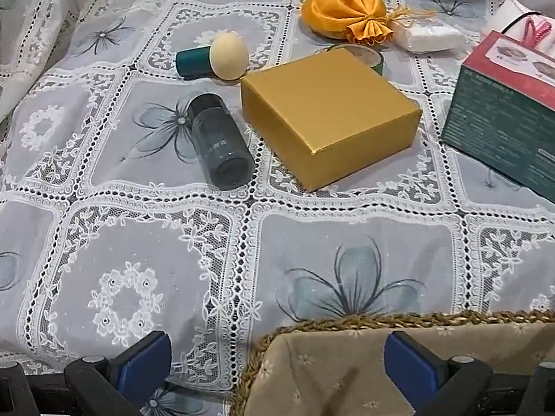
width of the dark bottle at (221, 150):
3 cm
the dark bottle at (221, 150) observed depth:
22 cm
